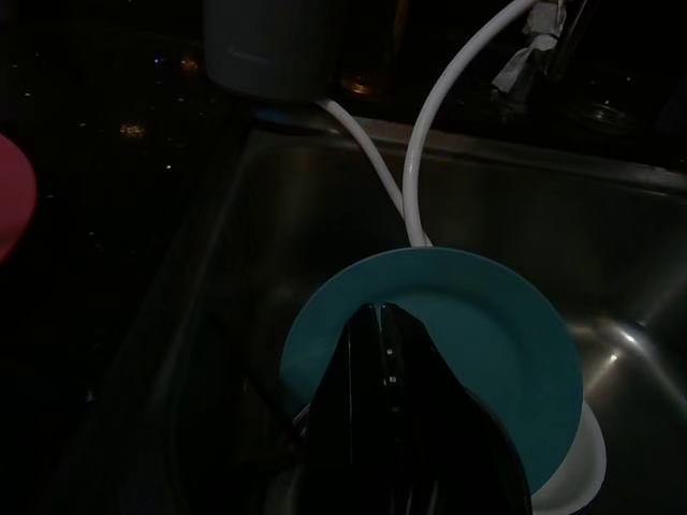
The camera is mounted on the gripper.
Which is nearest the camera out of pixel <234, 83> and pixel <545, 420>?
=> pixel <545, 420>
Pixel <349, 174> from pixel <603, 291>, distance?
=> roughly 32.7 cm
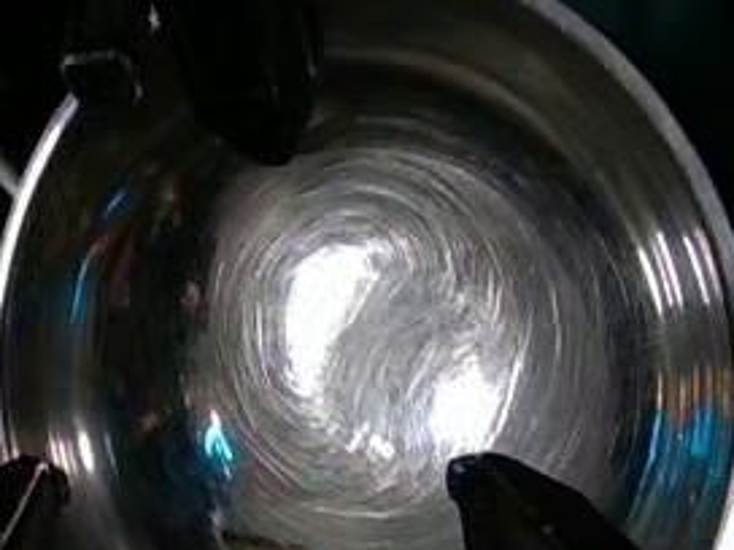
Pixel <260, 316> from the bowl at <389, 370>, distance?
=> roughly 3.7 cm
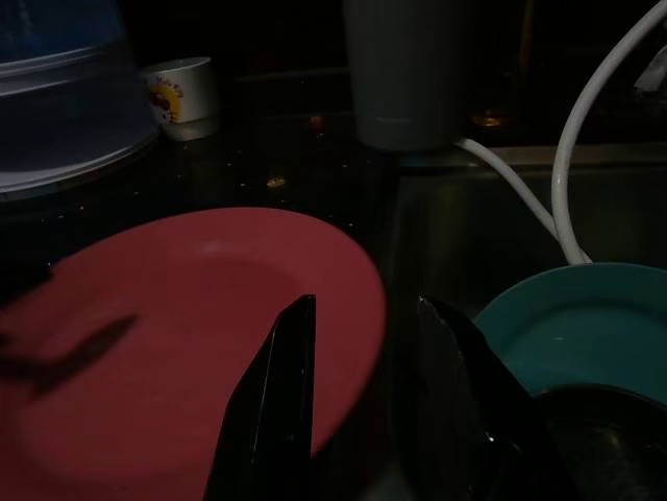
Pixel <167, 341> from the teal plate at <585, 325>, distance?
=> roughly 27.7 cm
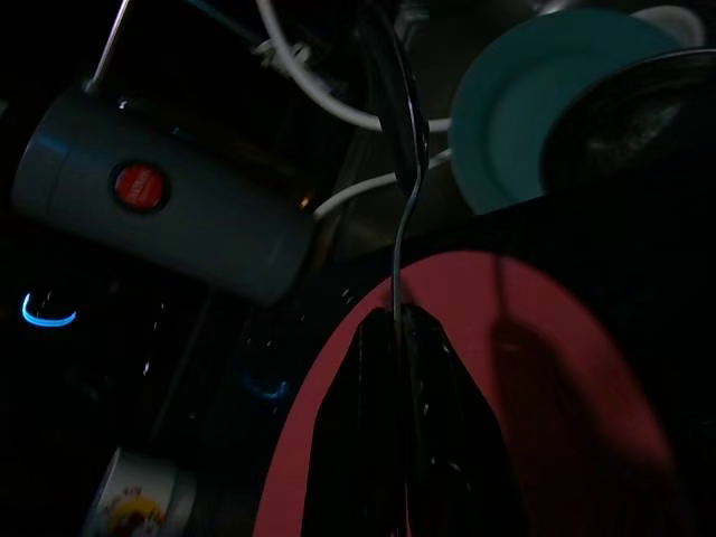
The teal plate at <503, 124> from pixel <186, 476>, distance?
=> roughly 44.2 cm
